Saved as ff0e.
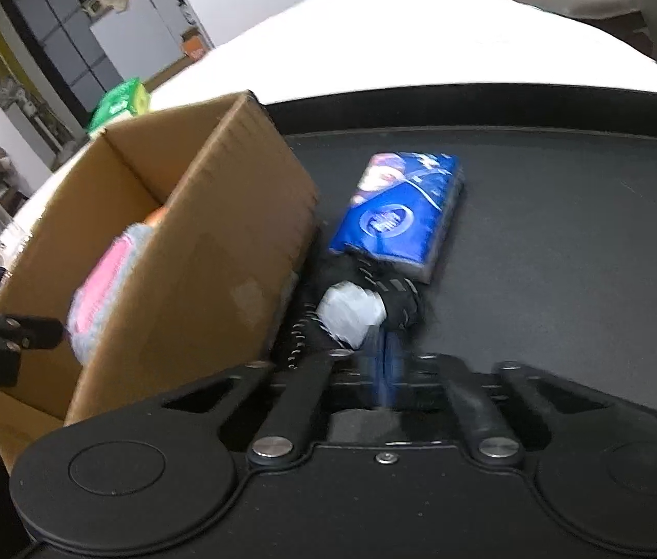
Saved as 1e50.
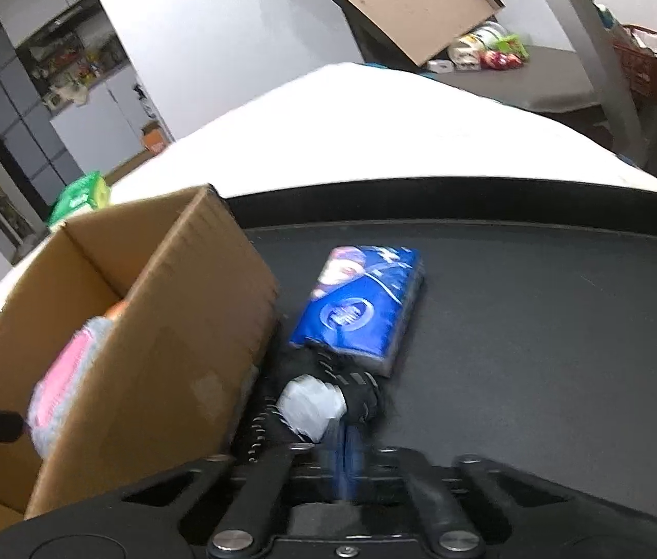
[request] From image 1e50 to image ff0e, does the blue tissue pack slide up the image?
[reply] yes
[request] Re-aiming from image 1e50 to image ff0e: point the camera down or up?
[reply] down
